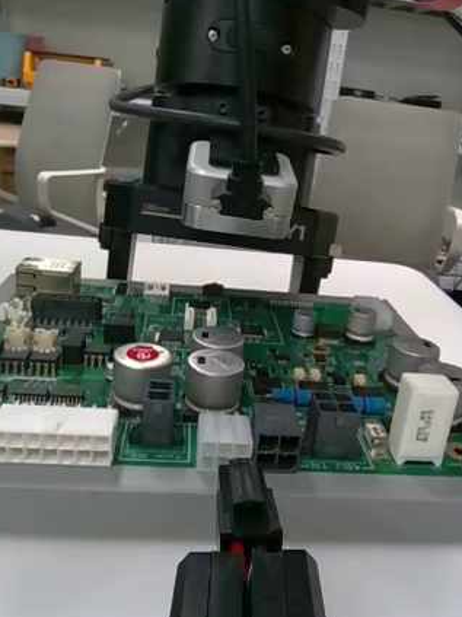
what is distance of the black socket @ (280, 431) to the camera
=> 158mm
From the camera, how far is the small black plug @ (248, 520)?
=> 117mm
how much deeper in the frame is the surface at (341, 121) than the surface at (115, 308)
=> 1521mm
How far does the camera sit from the green circuit board @ (61, 356)?
=> 210mm
Tell me whether the surface at (284, 579) is closer to the camera than the surface at (59, 524). Return a boolean.
=> True
Can you tell if the surface at (28, 212) is more than 4100mm away from the camera? Return a boolean.
=> False
Compare the depth of the surface at (137, 426) and the surface at (66, 99). Which is farther?
=> The surface at (66, 99)
